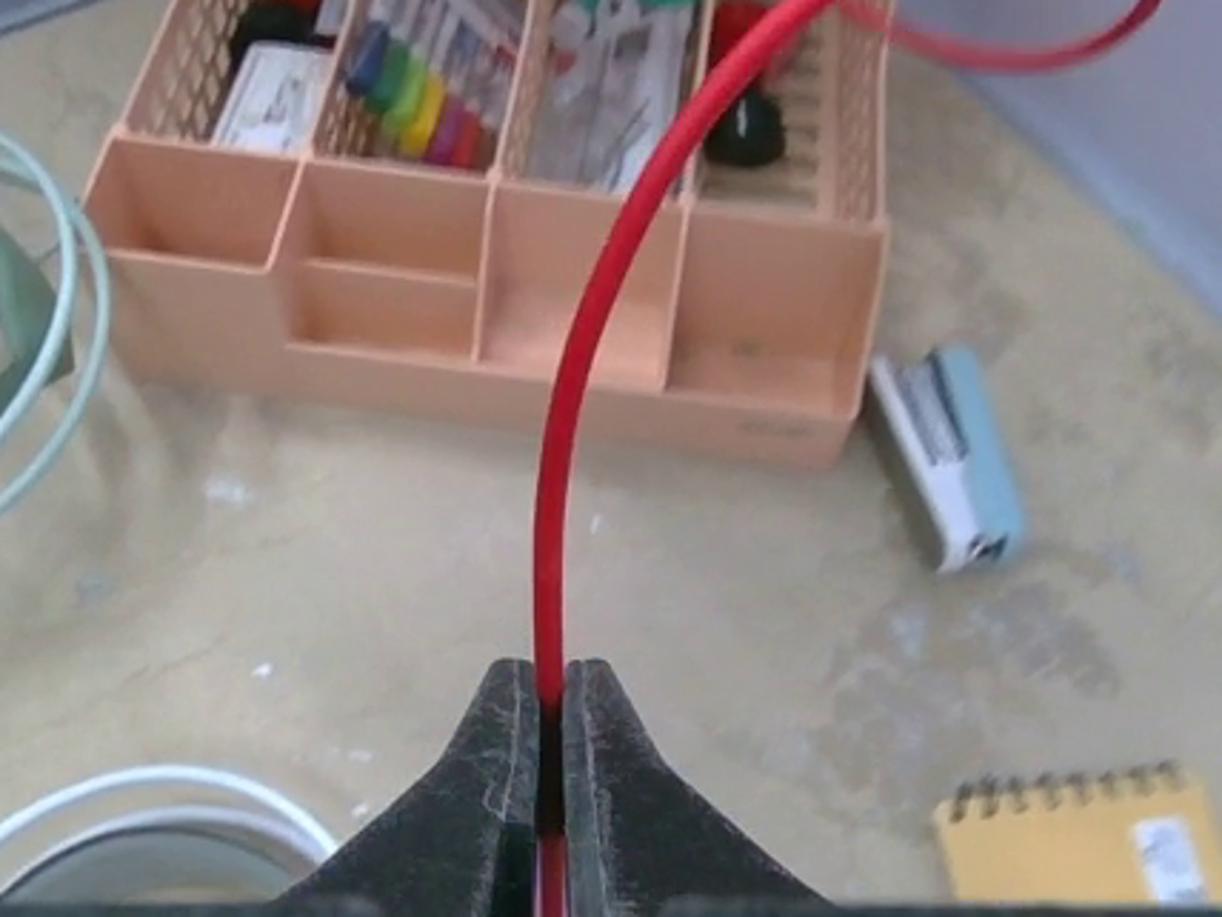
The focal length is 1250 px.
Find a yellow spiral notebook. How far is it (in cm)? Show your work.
Location: (1069, 835)
Endpoints: (937, 834), (1217, 834)
Size in the image = 1217 - 937 = 280 px
Physical size: about 10.8 cm
Depth = focal length * physical size / size in the image = 1250 * 10.8 / 280 = 48.2 cm
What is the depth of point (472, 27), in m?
0.610
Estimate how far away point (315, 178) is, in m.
0.519
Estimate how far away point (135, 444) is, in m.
0.548
